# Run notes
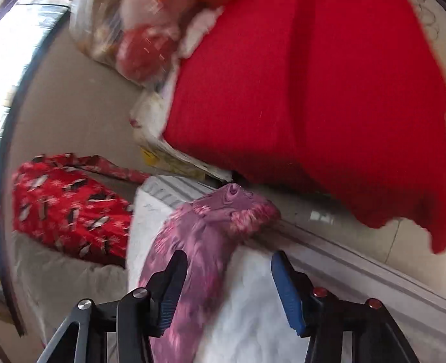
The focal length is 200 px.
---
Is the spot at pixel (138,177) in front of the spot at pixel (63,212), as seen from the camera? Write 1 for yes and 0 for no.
0

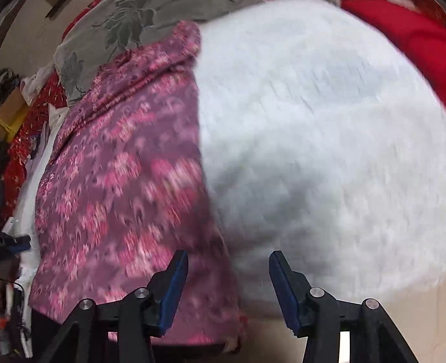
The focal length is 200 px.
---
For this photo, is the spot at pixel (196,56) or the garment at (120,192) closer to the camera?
The garment at (120,192)

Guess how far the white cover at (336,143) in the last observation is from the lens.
0.126 m

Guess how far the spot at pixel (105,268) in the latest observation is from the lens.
0.169 m

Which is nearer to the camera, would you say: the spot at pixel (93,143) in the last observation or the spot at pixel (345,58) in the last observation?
The spot at pixel (345,58) in the last observation

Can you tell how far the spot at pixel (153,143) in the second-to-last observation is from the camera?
0.465 m

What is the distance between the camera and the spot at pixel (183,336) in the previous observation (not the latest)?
0.116 m

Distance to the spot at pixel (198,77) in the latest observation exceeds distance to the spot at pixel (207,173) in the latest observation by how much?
0.068 m

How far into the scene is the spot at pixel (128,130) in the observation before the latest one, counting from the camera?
0.638 m

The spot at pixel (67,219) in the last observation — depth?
0.244 m

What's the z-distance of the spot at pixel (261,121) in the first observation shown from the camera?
0.172 m

